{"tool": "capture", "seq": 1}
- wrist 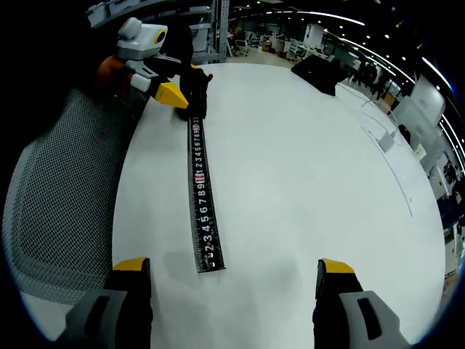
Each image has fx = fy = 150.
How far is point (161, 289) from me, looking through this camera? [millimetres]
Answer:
115
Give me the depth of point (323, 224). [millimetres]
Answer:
162
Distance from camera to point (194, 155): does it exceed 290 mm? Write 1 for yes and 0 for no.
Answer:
0
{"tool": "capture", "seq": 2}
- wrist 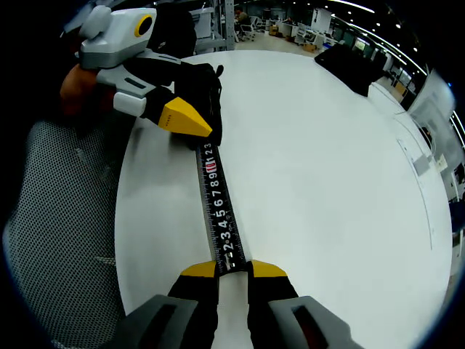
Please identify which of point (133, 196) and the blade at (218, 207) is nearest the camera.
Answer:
blade at (218, 207)
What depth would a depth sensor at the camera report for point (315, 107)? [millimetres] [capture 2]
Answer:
221
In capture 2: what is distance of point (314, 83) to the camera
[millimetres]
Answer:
269
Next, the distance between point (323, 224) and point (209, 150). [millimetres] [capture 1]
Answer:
181
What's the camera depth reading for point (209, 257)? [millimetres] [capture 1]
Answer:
126
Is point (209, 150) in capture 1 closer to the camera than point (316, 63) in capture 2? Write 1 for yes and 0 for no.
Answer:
1
